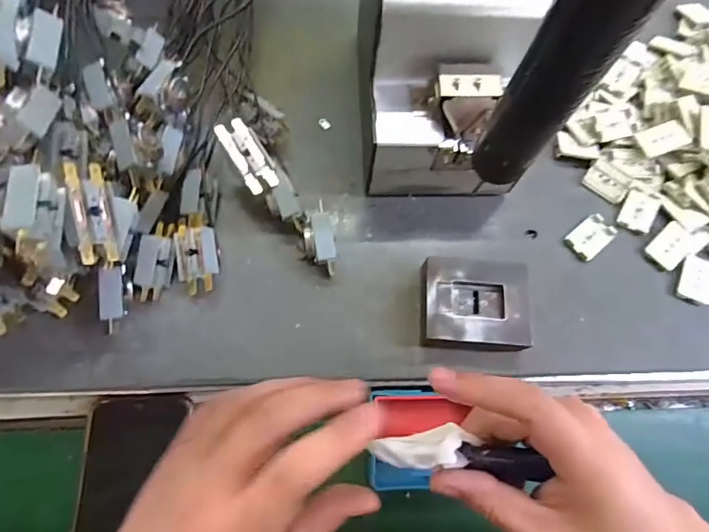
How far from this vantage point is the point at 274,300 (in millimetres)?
365

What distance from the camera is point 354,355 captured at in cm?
35.6

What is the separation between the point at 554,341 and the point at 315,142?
10.42 inches

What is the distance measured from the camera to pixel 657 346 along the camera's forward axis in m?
0.38

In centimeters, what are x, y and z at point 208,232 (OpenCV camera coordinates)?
(-11.1, -2.6, 35.2)

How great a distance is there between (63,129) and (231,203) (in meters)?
0.14

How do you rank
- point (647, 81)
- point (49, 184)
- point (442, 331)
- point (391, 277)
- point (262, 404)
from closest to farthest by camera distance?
point (262, 404) → point (49, 184) → point (442, 331) → point (391, 277) → point (647, 81)

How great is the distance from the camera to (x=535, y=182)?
41.1 cm

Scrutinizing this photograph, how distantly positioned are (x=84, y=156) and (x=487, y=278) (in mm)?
296

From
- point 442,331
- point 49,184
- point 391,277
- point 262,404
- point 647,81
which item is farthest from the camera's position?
point 647,81

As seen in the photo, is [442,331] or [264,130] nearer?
[442,331]

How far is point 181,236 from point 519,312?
0.873 feet

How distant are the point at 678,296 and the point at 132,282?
43.7cm

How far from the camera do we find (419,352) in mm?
363

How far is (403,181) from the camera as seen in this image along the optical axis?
0.37 m

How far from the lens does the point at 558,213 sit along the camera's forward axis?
0.40 m

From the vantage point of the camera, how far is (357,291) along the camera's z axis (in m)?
0.38

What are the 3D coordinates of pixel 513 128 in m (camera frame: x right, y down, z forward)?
(0.083, -0.072, 0.242)

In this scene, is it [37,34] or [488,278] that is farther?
[488,278]

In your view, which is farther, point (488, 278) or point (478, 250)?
point (478, 250)

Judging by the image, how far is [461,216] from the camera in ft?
1.32

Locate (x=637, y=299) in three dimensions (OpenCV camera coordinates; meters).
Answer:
(0.237, 0.028, 0.386)

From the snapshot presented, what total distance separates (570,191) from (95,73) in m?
0.39
